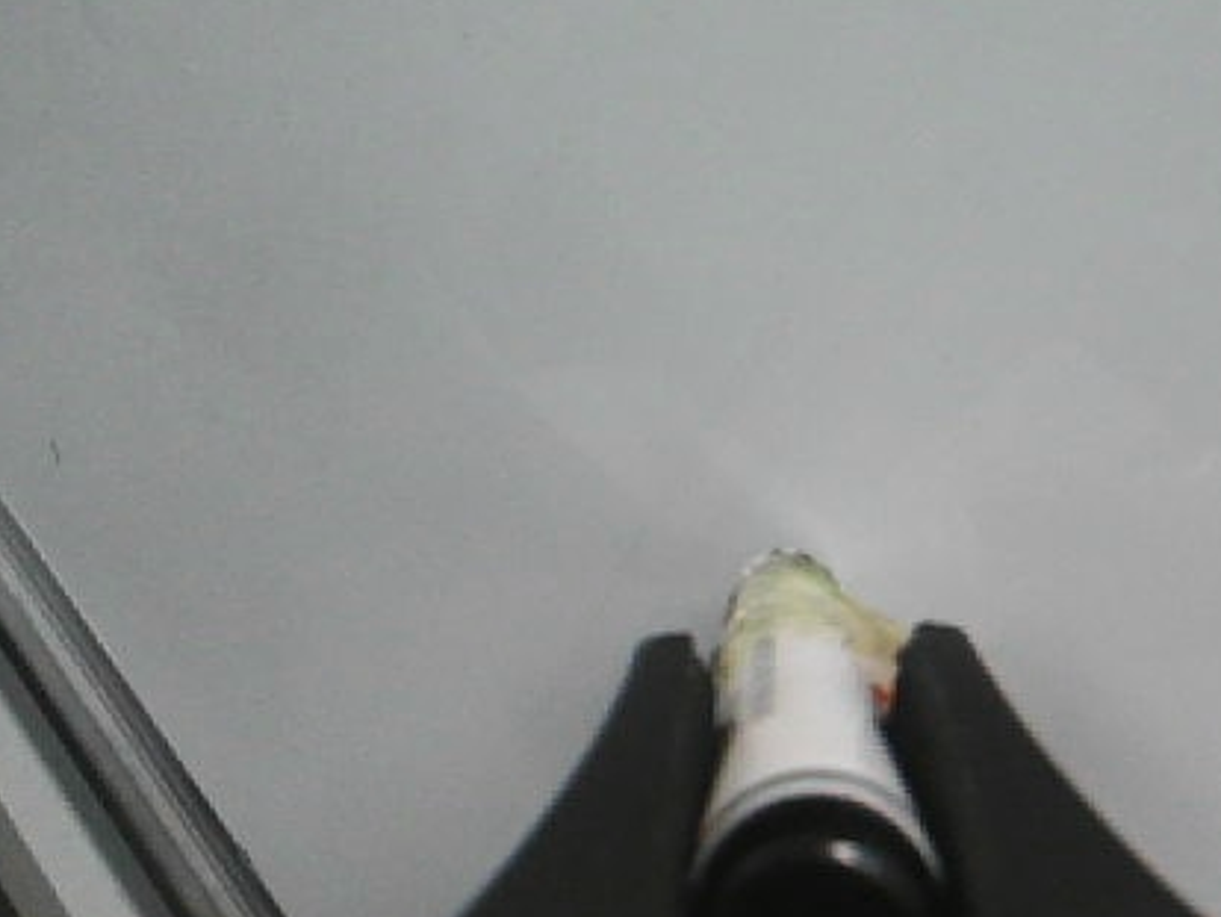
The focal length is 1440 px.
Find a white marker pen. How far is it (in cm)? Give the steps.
Position in the image: (815, 868)
Endpoints: (713, 800), (918, 820)
Apparent span = √((918 − 713)² + (820 − 800)²) = 206 px
True span ≈ 1.2 cm
Depth = focal length × true span / apparent span = 1440 × 1.2 / 206 = 8.4 cm
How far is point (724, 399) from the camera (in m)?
0.224
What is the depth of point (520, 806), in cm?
25.2
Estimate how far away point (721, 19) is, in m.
0.219
